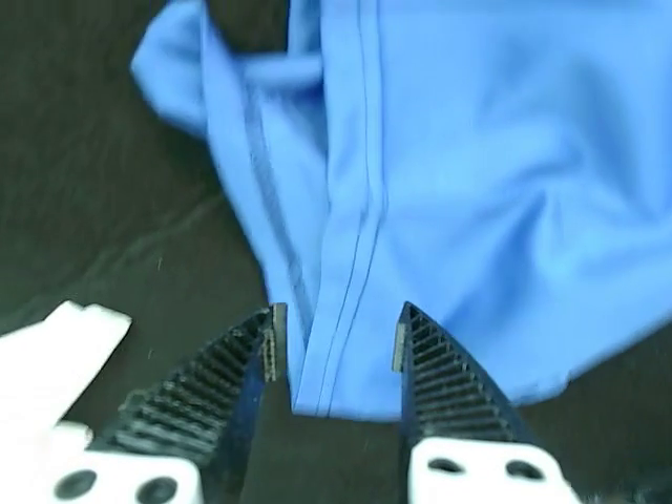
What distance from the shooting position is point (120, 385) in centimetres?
24.0

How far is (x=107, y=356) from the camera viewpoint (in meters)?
0.23

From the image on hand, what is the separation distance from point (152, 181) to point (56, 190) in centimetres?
4.1

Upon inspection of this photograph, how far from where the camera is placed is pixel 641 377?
0.21m

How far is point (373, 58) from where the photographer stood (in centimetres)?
16.9

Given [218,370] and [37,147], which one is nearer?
[218,370]

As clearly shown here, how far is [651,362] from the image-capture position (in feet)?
0.67

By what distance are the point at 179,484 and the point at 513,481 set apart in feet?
0.17

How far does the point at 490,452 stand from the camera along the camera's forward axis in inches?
3.08

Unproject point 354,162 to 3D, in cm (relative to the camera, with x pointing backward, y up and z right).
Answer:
(-16.9, 2.9, 1.0)

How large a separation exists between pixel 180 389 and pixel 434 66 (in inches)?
5.60

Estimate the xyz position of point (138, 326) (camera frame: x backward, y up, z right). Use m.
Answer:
(-0.230, -0.039, -0.090)

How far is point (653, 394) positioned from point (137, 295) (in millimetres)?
237

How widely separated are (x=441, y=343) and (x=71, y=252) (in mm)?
177

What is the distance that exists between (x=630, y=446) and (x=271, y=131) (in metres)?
0.21

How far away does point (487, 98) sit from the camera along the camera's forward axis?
7.14 inches

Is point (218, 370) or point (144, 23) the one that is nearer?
point (218, 370)

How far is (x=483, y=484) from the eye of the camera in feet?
0.24

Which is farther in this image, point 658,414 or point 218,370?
point 658,414

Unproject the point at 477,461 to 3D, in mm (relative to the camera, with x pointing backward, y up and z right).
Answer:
(-76, -34, 24)

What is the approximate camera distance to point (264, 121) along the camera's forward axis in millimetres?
179
